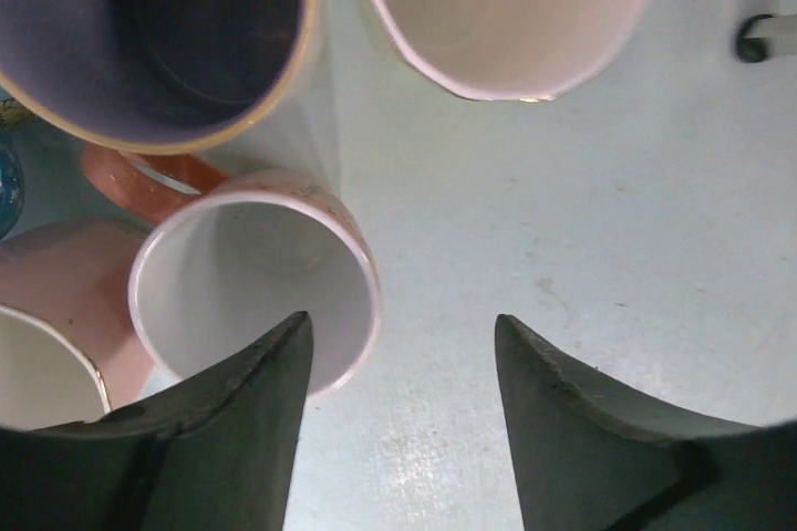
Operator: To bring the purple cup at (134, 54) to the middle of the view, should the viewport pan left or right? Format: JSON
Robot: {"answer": "left"}
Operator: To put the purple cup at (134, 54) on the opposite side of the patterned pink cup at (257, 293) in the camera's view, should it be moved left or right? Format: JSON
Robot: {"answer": "right"}
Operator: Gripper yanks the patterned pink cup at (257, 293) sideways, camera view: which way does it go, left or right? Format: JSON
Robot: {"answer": "right"}
